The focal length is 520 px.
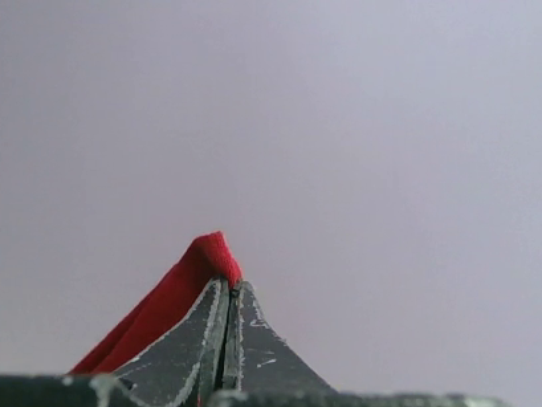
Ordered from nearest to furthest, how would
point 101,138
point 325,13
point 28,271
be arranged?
1. point 325,13
2. point 101,138
3. point 28,271

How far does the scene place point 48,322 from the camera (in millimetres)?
670

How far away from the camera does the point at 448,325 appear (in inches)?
28.06

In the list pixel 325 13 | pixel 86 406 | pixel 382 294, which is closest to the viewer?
pixel 86 406

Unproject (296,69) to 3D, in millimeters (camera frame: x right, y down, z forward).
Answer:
(26, -141, 558)

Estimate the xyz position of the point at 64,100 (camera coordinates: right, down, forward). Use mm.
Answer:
(-221, -111, 552)

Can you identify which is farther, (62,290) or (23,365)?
(23,365)

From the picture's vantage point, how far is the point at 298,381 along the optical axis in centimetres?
7.8

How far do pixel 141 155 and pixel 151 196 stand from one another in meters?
0.052

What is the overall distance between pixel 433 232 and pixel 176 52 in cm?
37.2

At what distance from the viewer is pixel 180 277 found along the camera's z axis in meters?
0.165

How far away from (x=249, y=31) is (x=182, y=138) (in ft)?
0.447

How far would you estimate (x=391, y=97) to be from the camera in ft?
1.874

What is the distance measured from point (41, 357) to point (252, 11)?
0.528 metres

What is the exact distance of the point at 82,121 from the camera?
56.3cm

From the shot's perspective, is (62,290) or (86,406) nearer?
(86,406)

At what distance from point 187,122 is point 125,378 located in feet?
1.691

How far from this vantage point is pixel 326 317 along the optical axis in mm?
696

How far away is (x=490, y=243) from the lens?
659 mm

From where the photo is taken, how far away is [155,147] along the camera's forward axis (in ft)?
1.914

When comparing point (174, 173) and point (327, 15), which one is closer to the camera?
point (327, 15)

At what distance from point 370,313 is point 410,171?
206 mm

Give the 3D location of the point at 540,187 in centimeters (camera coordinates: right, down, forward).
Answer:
(32.1, -1.9, 62.7)
